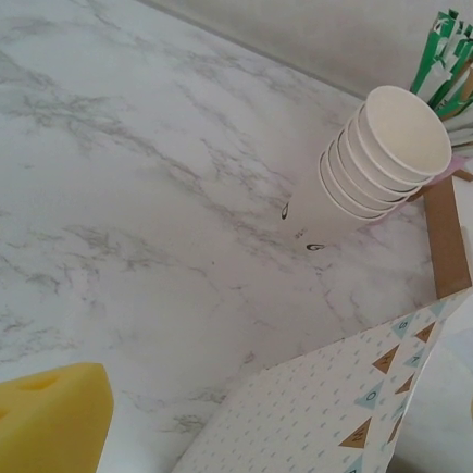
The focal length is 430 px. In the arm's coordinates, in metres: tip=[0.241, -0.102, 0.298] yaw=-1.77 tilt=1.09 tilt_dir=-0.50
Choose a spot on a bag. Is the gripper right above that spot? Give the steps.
Bag: at (323, 434)
Where the gripper would land: (104, 456)
Error right in the picture ≈ 0.065 m
Error up in the picture ≈ 0.002 m
Picture right, in the arm's axes = (cos(yaw), sin(yaw)) = (cos(-1.77), sin(-1.77)) = (-0.198, -0.980)
Picture up, in the arm's axes = (-sin(yaw), cos(yaw)) = (0.980, -0.198)
Move = error right * picture right + error up * picture up = 0.065 * (-0.198, -0.980) + 0.002 * (0.980, -0.198) = (-0.011, -0.064) m
Target = tip + move = (0.241, -0.102) + (-0.011, -0.064) = (0.230, -0.166) m
Length of the move = sqrt((-0.011)^2 + (-0.064)^2) = 0.065 m
Lined up (within 0.02 m)? 0.065 >= 0.02, so no
